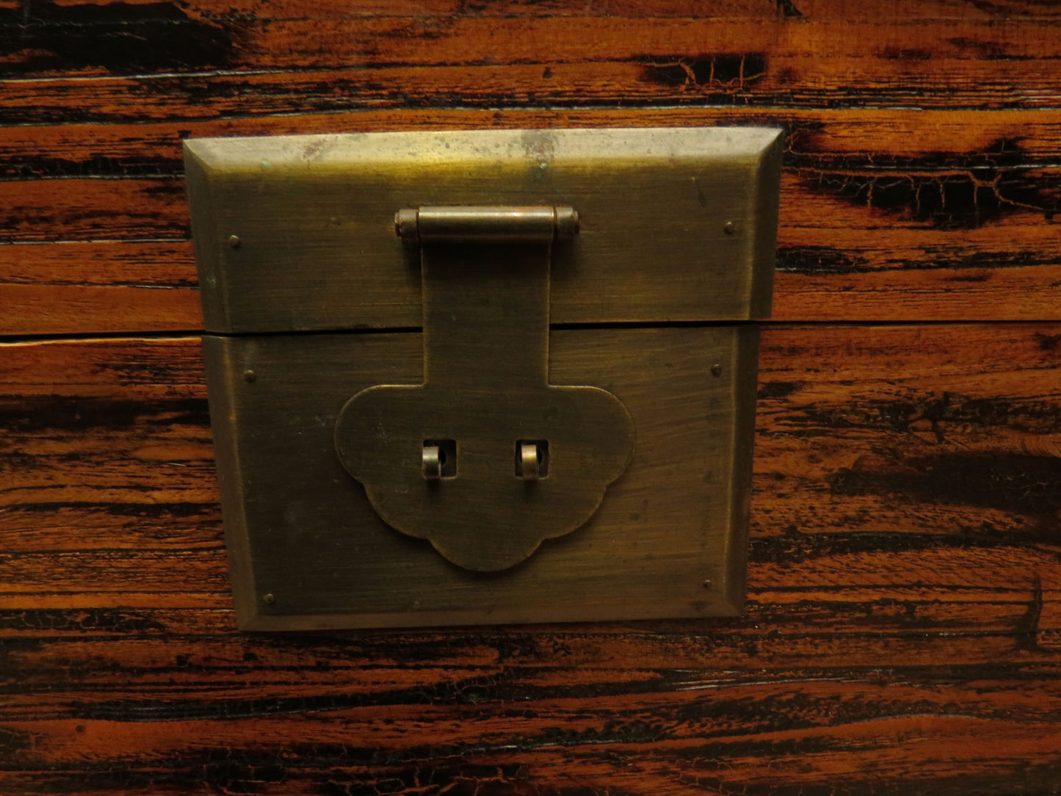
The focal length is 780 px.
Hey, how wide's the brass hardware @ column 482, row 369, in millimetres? 109 millimetres
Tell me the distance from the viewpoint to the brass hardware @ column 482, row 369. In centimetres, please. 15.6 centimetres
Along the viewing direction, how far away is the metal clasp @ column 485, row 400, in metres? 0.157 metres
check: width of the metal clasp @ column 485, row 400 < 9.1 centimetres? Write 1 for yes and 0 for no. 1
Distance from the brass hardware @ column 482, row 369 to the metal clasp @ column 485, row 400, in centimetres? 0.6 centimetres
